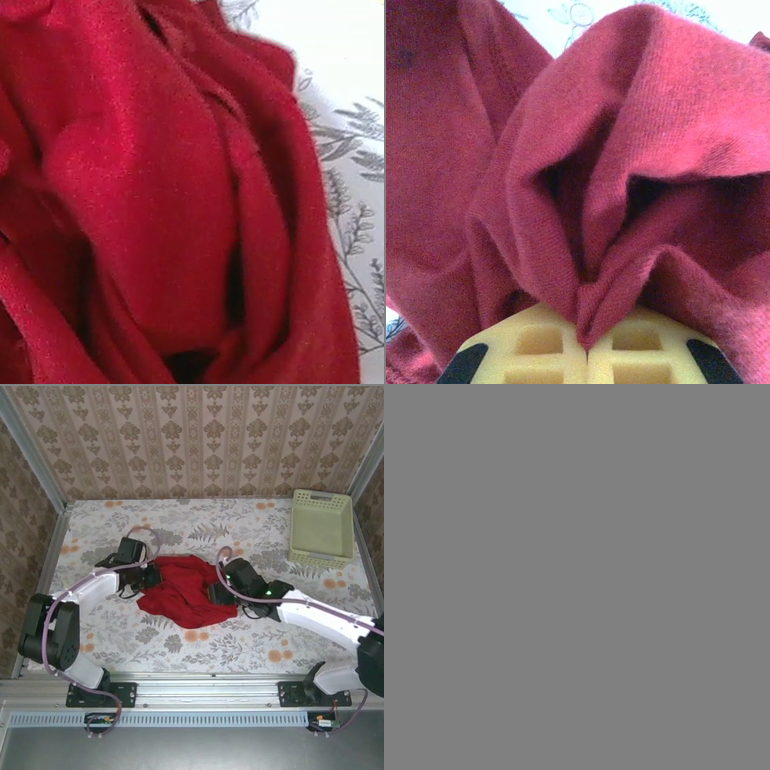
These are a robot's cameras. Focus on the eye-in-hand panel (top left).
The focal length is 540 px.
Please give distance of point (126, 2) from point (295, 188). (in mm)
81mm

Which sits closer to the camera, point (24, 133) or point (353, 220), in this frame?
Point (24, 133)

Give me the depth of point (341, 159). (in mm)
235mm

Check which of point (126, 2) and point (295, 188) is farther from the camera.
Point (295, 188)

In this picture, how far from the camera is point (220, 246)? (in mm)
167mm

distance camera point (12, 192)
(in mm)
147mm

